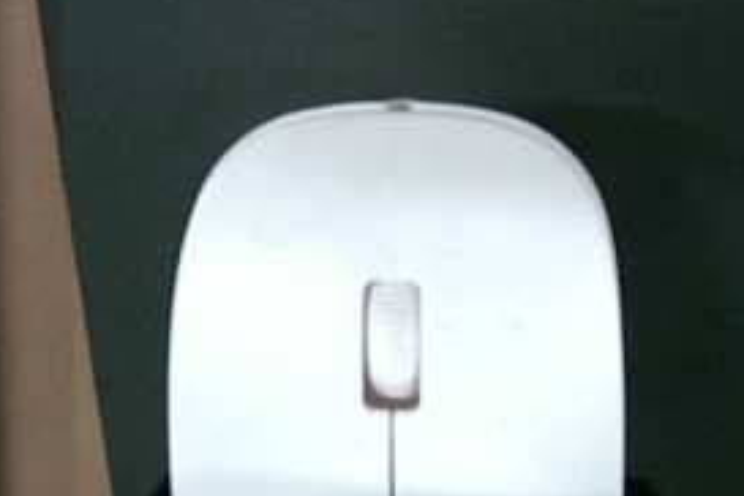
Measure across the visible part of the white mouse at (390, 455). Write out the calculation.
True span ~ 5.6 cm
Endpoints: (170, 455), (622, 455)
Apparent span = 622 - 170 = 452 px
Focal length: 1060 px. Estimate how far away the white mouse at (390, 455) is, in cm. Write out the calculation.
Depth = focal length * true span / apparent span = 1060 * 5.6 / 452 = 13.1 cm
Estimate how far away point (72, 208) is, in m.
0.197
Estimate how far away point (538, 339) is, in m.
0.127
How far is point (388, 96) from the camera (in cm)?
18.1
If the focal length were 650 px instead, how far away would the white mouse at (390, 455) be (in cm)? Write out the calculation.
Depth = focal length * true span / apparent span = 650 * 5.6 / 452 = 8.1 cm
